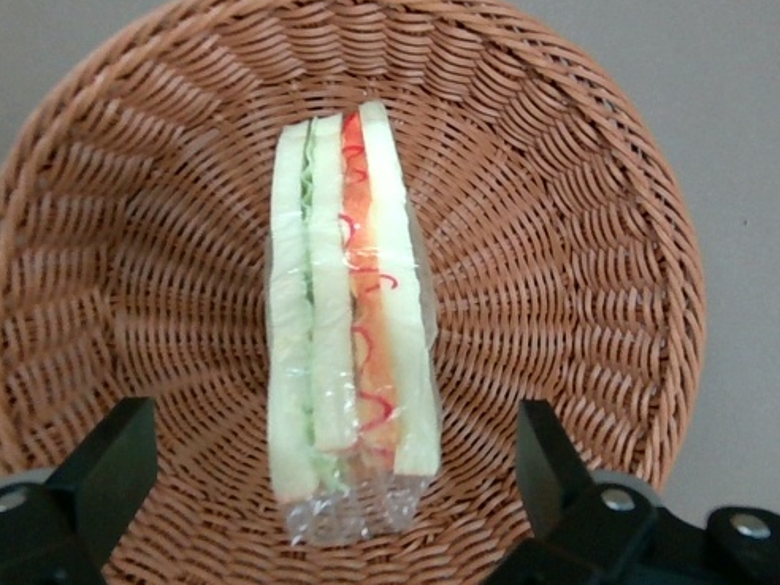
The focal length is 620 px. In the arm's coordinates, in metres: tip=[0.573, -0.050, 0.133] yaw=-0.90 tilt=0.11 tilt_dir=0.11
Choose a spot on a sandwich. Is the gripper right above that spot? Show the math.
Sandwich: pixel (349, 317)
Spot straight below the gripper: (341, 393)
Offset right in the picture ≈ 0.003 m
Offset up in the picture ≈ 0.018 m
Picture right, in the arm's axes = (cos(yaw), sin(yaw)) = (cos(-0.90), sin(-0.90)) = (0.622, -0.783)
Picture up, in the arm's axes = (-sin(yaw), cos(yaw)) = (0.783, 0.622)
Move = offset right × picture right + offset up × picture up = 0.003 × (0.622, -0.783) + 0.018 × (0.783, 0.622) = (0.016, 0.009) m
Target = tip + move = (0.573, -0.050) + (0.016, 0.009) = (0.589, -0.041) m
Distance to move = √(0.016² + 0.009²) = 0.018 m
Lined up (within 0.02 m)? 0.018 < 0.02, so yes
